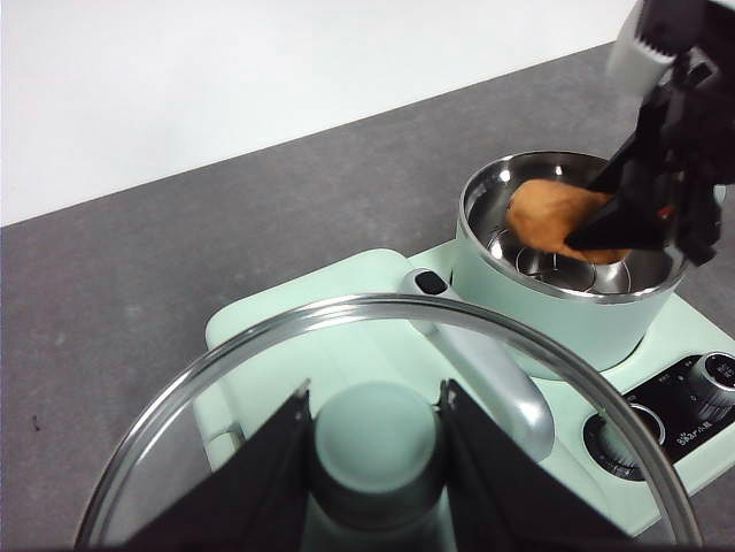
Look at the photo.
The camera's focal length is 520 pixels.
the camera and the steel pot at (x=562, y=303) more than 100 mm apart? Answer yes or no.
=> Yes
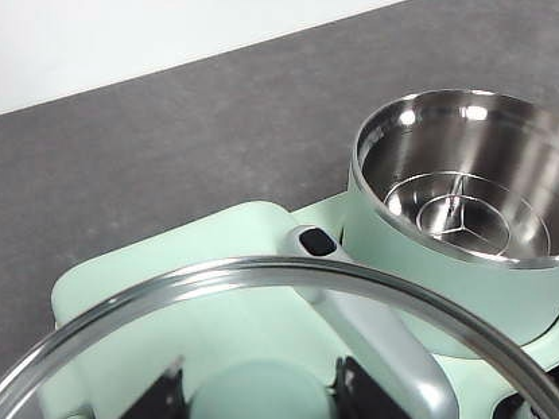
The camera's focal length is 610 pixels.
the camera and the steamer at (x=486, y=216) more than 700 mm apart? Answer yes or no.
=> No
